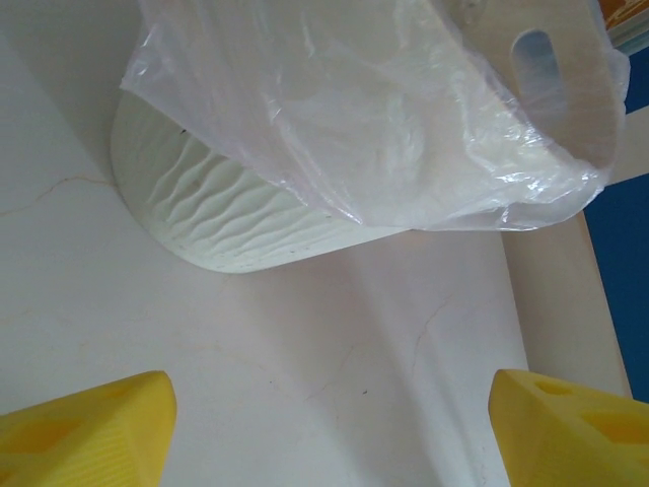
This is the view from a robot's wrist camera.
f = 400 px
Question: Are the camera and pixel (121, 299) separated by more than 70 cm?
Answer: nope

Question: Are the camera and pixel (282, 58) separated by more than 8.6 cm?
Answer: yep

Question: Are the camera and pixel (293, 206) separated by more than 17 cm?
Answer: yep

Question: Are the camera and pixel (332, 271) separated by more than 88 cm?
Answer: nope

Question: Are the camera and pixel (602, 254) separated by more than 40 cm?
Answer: yep

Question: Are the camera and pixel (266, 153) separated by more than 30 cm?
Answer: nope

